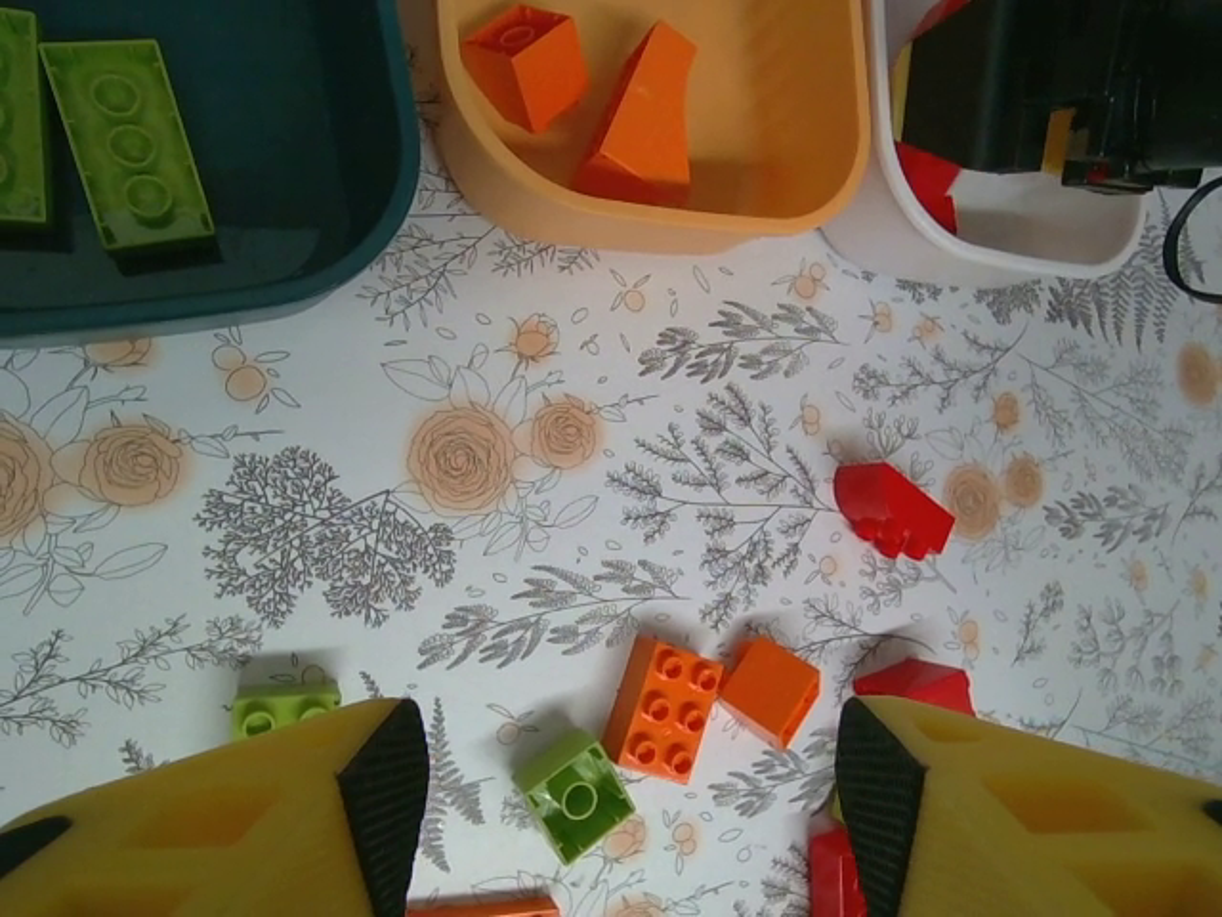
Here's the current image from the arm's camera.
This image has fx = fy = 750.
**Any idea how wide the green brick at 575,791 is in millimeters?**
32

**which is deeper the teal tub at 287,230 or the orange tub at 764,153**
orange tub

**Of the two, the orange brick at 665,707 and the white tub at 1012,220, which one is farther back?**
white tub

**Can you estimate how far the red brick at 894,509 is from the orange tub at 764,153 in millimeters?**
164

